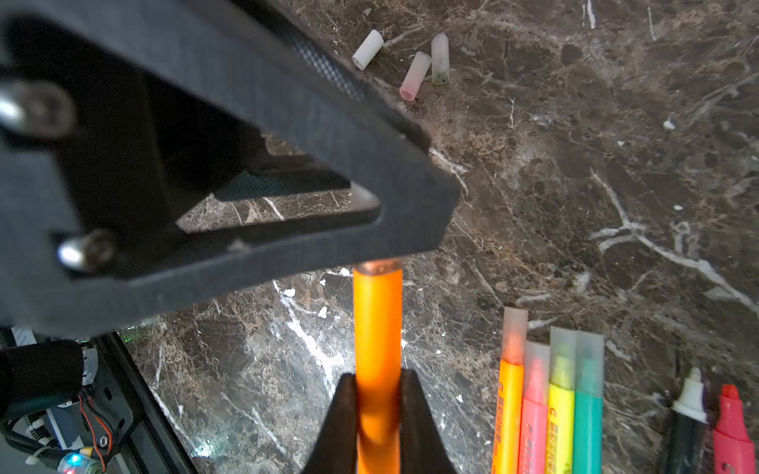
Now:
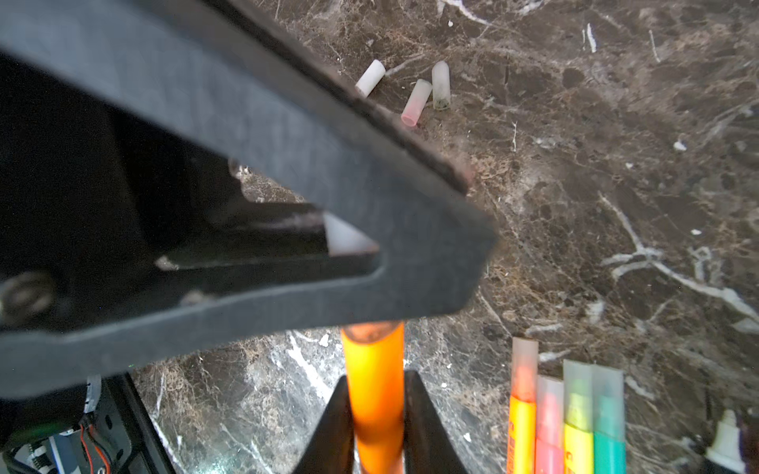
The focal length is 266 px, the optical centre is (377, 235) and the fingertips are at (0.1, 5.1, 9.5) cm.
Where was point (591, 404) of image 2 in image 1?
[574, 366]
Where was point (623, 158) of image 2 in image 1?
[615, 136]
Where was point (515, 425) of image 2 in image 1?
[504, 386]
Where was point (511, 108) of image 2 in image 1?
[509, 84]
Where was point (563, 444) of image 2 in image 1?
[547, 401]
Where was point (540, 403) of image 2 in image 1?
[528, 366]
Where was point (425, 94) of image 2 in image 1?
[424, 68]
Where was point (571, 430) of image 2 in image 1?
[555, 389]
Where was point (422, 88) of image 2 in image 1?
[421, 61]
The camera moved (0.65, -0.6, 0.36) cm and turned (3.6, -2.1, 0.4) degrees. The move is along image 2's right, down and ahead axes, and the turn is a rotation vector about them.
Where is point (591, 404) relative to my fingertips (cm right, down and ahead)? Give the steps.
In image 1: (574, 366)
Lens distortion: small, but non-square pixels can throw off triangulation
Depth ≈ 16.1 cm
Right of the camera ≈ 13.0 cm
Down from the camera ≈ 9.6 cm
Offset = (right, down, depth) - fingertips = (13.0, 9.6, 16.1) - (0.1, 5.1, 9.5) = (12.9, 4.5, 6.6) cm
Would closing now pinch that exact spot? no
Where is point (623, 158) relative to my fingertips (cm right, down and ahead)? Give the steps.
In image 1: (615, 136)
Lens distortion: small
Corrected for the turn = (615, 136) rotated by (-3.6, 2.1, -0.4) degrees = (627, 150)
Shift in y = 150 - 158 = -8 px, too small to triangulate
Depth ≈ 19.2 cm
Right of the camera ≈ 17.8 cm
Down from the camera ≈ -5.2 cm
Offset = (right, down, depth) - fingertips = (17.8, -5.2, 19.2) - (0.1, 5.1, 9.5) = (17.7, -10.3, 9.7) cm
Would closing now pinch that exact spot? no
